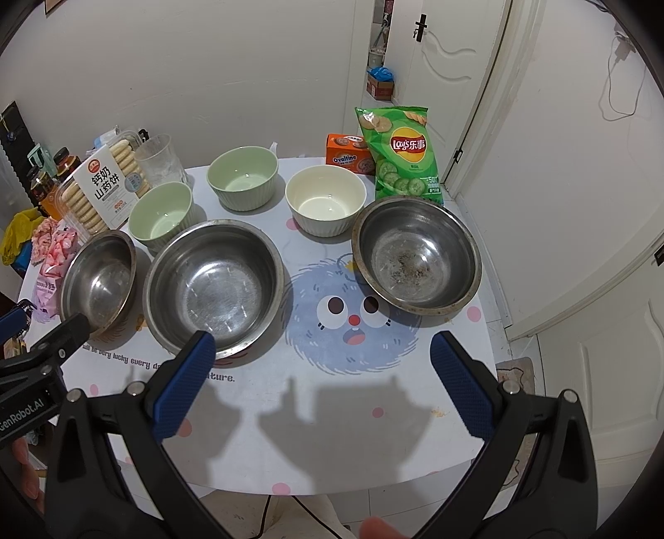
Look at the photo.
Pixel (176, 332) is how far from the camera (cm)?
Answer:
26.9 cm
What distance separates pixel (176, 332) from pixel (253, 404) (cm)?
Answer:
12.7 cm
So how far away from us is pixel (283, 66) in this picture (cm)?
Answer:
72.4 cm
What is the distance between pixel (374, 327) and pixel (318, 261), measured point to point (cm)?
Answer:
11.8 cm
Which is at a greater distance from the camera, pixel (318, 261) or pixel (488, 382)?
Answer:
pixel (318, 261)
